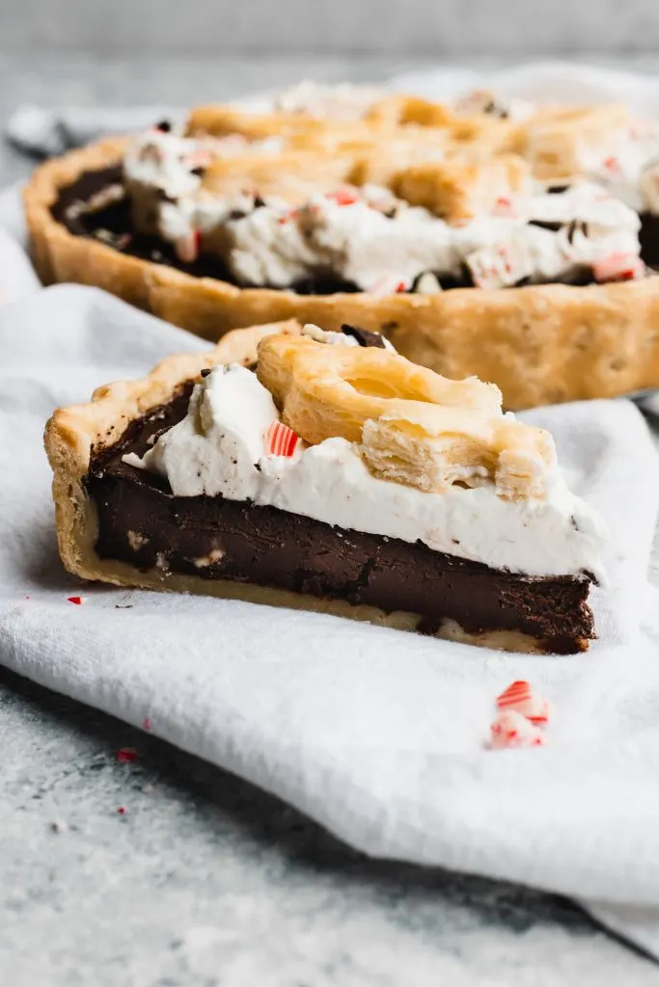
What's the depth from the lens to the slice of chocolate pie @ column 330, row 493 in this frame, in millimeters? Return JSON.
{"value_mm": 381}
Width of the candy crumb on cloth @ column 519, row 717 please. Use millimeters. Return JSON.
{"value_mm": 9}
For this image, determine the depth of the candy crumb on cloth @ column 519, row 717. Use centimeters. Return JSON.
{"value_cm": 34.7}
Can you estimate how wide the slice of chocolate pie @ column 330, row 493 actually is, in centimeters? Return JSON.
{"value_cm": 5.8}
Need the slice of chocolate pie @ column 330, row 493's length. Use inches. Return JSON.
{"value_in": 4.5}
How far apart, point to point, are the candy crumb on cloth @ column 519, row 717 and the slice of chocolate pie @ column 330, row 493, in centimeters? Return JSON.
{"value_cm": 6.4}
